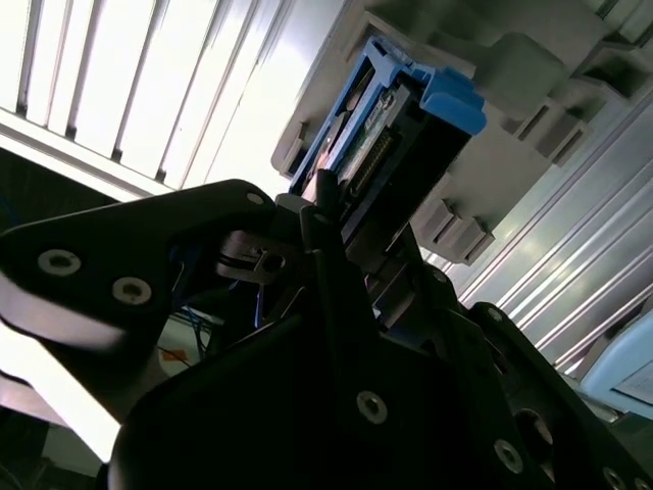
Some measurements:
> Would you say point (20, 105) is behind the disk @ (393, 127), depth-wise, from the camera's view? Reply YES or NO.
YES
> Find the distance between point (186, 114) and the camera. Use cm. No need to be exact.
approximately 33 centimeters
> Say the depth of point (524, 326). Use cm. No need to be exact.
approximately 44 centimeters
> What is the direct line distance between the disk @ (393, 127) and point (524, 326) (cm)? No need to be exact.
approximately 39 centimeters
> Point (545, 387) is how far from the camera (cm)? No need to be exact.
approximately 10 centimeters
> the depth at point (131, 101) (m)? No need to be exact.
approximately 0.32 meters
